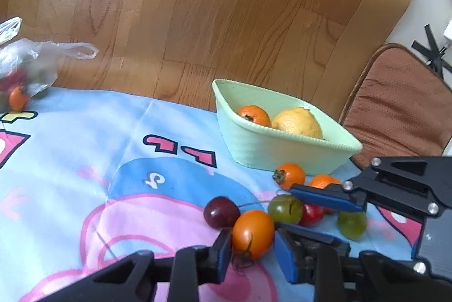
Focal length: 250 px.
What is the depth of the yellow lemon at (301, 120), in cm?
29.4
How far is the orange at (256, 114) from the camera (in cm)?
25.8
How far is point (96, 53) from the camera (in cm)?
28.9
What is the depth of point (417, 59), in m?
0.39
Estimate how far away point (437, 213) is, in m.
0.12
